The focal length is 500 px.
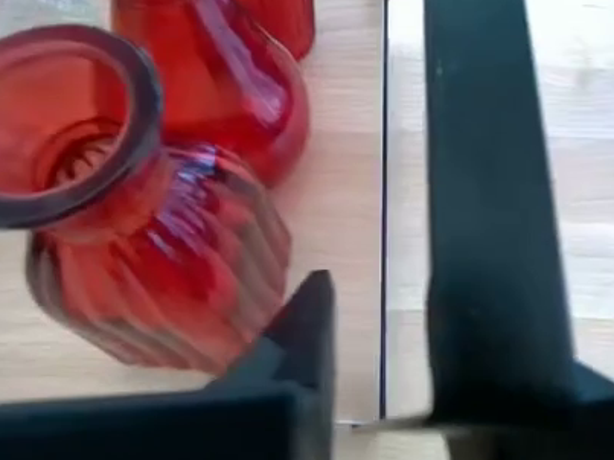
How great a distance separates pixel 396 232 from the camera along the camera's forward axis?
23.3cm

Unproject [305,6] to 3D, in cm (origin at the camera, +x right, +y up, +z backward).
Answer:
(0.0, 9.3, -20.4)

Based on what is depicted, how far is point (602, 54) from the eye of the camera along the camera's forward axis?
0.871 ft

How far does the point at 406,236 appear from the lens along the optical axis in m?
0.231

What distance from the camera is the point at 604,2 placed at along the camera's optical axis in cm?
27.9

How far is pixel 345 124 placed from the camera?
21.3 centimetres

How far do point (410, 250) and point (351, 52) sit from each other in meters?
0.097

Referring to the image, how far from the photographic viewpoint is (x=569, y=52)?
26.7 centimetres

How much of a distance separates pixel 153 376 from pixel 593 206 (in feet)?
0.698

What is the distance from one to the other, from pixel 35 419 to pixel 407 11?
0.293m

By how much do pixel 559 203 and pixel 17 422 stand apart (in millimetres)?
245

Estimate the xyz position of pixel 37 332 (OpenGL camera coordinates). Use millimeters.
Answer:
(-100, -38, -193)

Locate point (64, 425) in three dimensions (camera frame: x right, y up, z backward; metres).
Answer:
(-0.018, -0.014, -0.038)

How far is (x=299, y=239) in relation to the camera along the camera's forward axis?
0.641ft

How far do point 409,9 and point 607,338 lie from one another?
0.677ft

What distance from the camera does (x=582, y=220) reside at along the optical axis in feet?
0.753

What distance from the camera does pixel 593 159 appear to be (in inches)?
9.51
